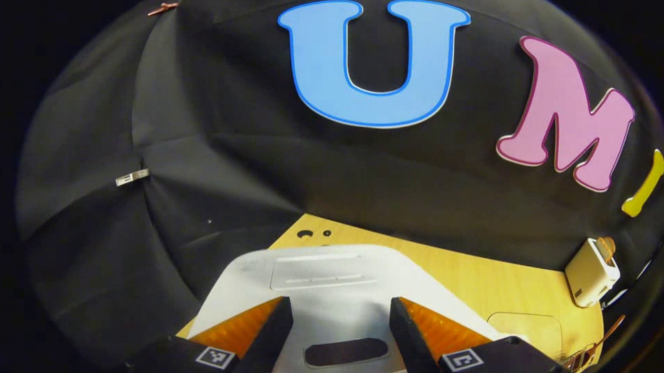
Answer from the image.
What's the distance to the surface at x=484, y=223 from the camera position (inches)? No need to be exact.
17 in.

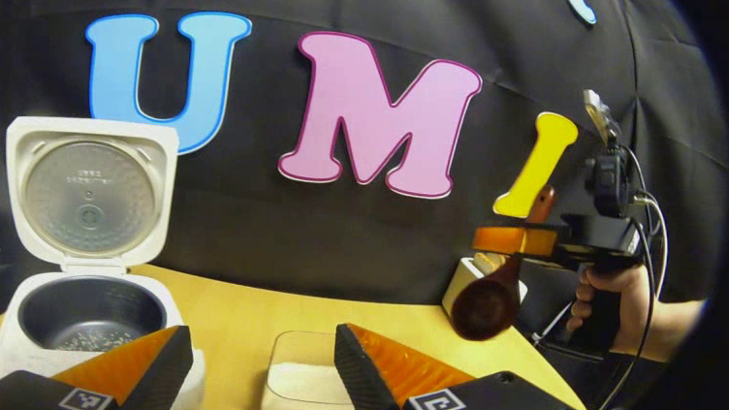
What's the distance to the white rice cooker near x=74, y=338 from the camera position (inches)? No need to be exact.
10 in.

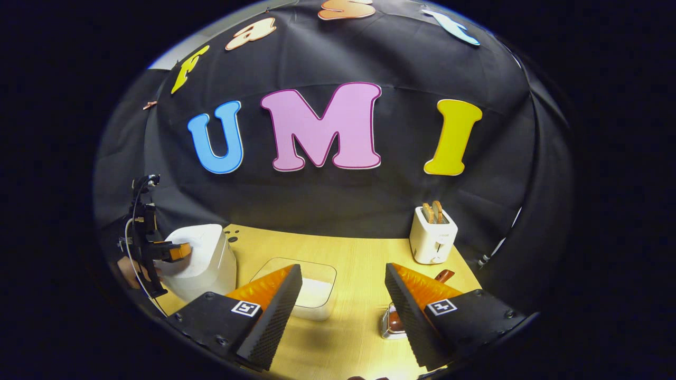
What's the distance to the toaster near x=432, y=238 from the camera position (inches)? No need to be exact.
17 in.

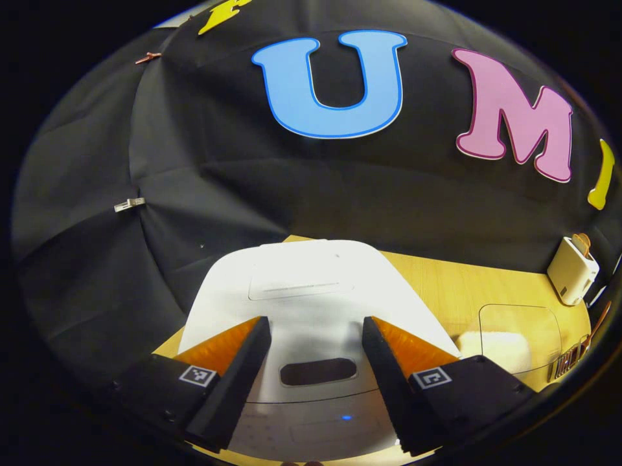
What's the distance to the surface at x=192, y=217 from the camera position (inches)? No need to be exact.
23 in.

